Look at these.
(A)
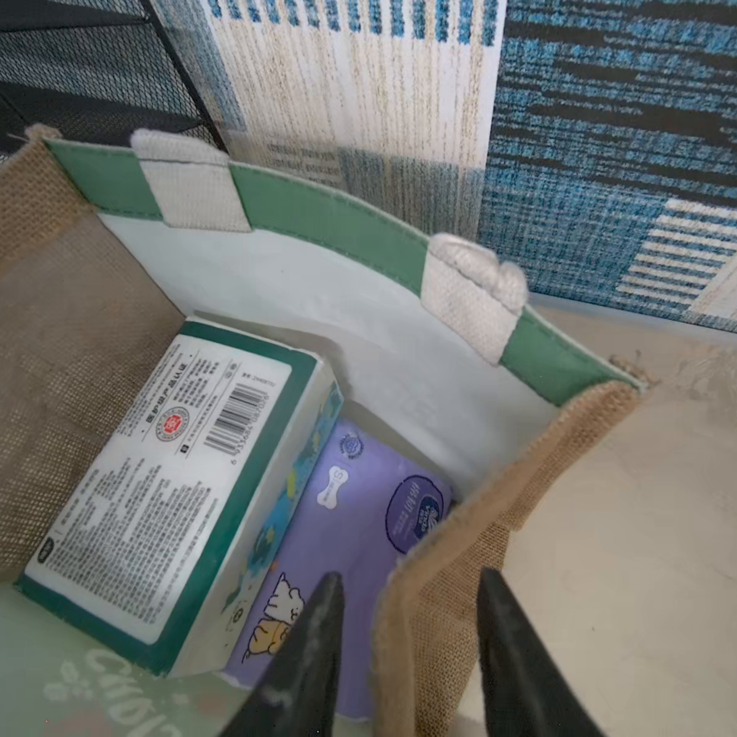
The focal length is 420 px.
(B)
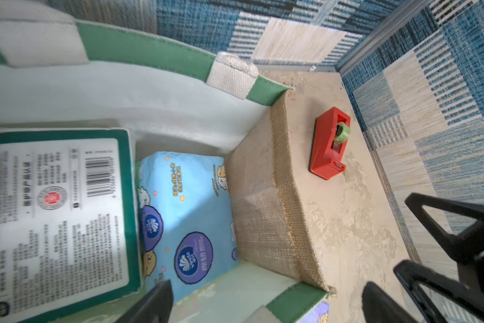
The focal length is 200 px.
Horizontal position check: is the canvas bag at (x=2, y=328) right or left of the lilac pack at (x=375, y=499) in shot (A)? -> left
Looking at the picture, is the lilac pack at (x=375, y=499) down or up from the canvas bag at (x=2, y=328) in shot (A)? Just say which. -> down
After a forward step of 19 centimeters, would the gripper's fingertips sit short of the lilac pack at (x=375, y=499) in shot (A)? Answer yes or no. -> no
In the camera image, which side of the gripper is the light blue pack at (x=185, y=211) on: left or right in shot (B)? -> left
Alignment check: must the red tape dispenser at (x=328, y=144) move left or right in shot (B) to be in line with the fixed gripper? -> left
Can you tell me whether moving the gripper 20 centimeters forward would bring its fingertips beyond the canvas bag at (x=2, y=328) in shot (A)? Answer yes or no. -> yes
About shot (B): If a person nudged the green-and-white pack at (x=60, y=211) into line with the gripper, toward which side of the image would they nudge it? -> right
